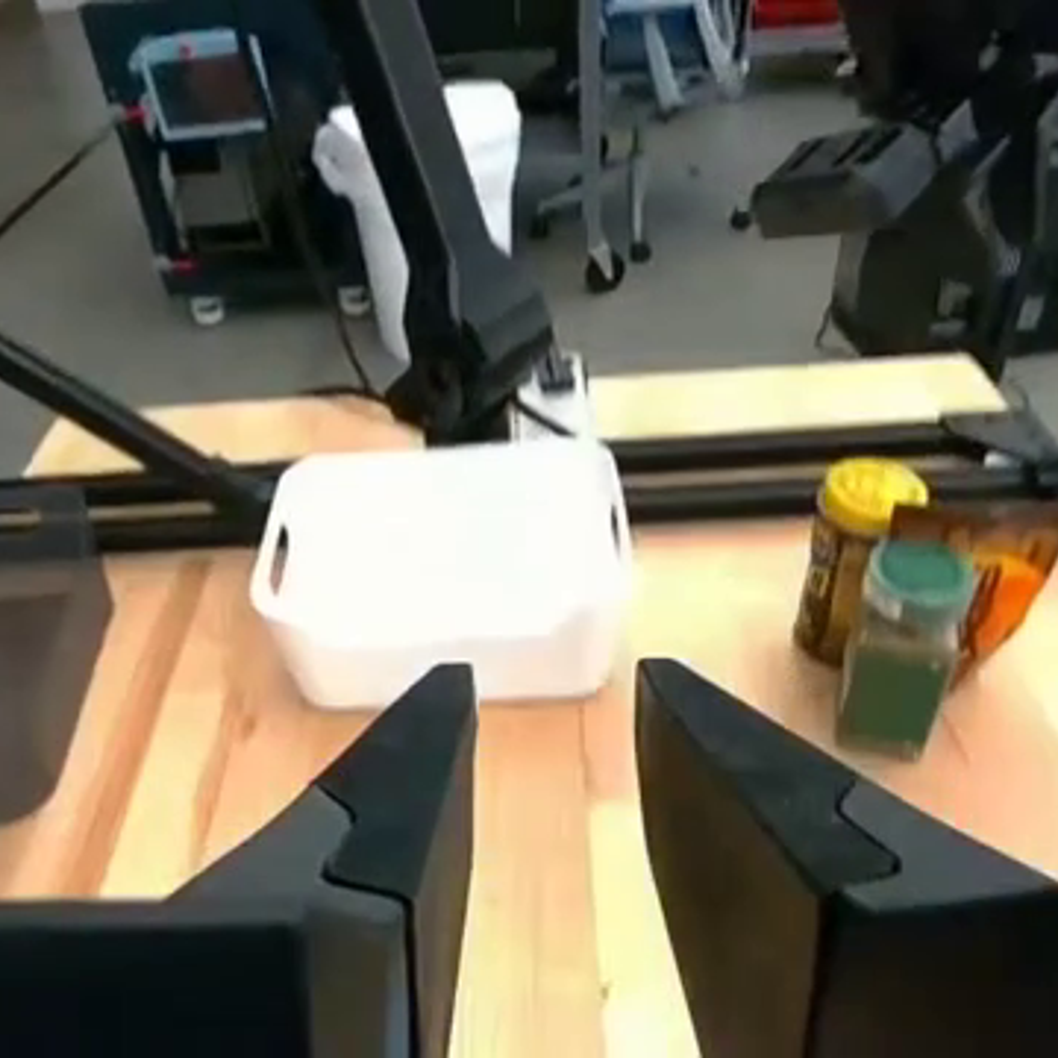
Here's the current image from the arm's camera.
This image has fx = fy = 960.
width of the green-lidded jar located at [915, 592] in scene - 4.6 cm
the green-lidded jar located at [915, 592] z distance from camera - 40.9 cm
